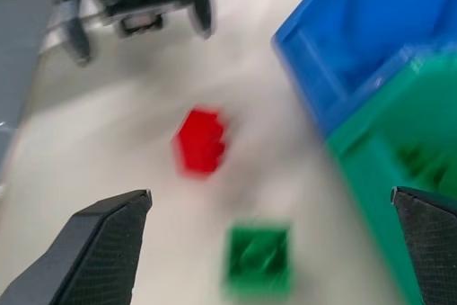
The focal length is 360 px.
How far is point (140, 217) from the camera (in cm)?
9.3
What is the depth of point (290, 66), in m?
0.264
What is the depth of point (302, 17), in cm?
26.7
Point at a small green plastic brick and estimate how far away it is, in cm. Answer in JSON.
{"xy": [258, 255], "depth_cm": 17.1}
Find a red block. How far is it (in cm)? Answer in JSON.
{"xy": [198, 142], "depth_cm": 21.0}
